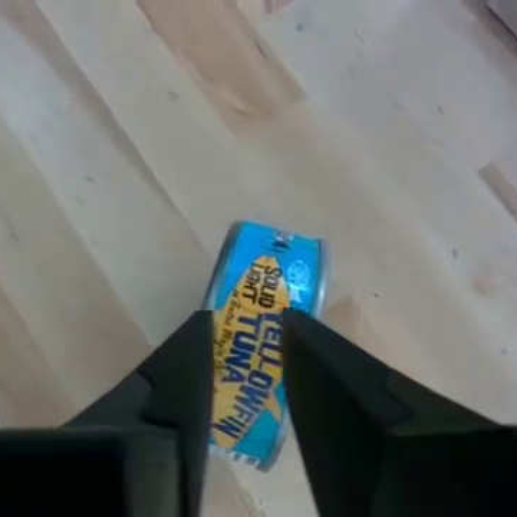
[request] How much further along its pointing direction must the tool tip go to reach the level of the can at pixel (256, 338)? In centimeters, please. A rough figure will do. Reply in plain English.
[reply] Moving straight along its axis, the tool tip reaches the level of the can at pixel (256, 338) after 2 cm.
